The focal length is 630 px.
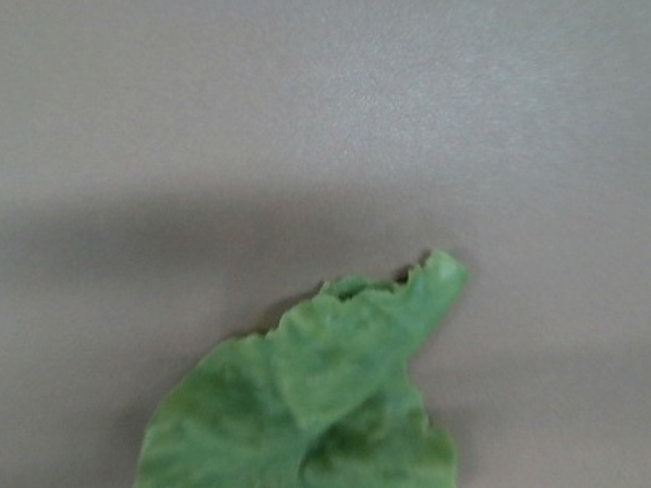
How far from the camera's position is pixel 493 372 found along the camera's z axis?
0.712ft

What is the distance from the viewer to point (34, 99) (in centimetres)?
20.7

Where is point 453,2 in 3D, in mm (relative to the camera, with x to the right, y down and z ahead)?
(40, -75, 201)

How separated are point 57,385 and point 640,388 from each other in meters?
0.209

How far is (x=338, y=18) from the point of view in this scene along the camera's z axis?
20.3 centimetres

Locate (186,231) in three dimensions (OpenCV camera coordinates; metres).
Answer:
(-0.047, -0.004, 0.213)

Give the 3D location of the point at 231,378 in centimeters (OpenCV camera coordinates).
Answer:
(-3.2, 4.6, 21.0)

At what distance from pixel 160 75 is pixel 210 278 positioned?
0.068 m

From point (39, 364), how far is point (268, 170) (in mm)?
108

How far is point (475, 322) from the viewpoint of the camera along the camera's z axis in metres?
0.215

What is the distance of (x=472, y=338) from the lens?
0.216 metres

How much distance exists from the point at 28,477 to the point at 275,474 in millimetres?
95

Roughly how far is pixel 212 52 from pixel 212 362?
0.333 feet

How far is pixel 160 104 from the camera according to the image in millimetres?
207

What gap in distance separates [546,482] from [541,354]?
50 mm

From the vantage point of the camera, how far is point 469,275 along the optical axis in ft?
0.698

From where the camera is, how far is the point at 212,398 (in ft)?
0.689

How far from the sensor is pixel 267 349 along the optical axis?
207 mm
